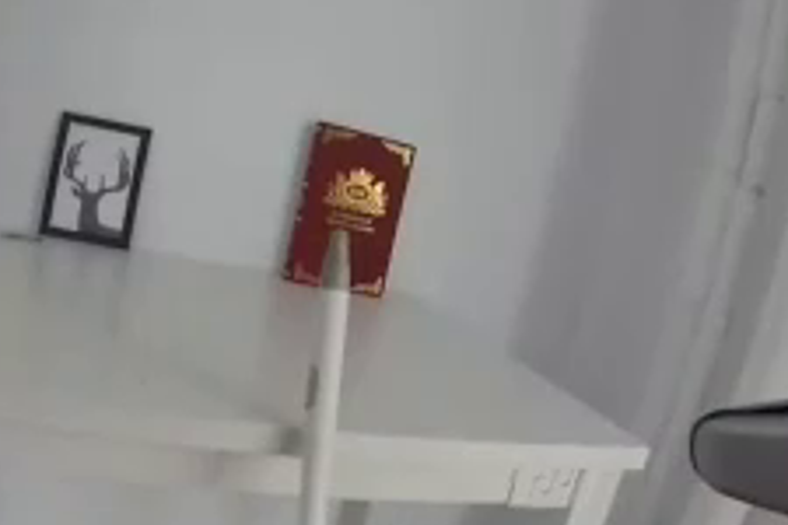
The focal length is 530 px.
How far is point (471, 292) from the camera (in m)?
1.01
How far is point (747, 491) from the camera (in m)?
0.13
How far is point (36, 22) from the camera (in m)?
0.70
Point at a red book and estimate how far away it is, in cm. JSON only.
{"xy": [358, 176], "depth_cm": 87.2}
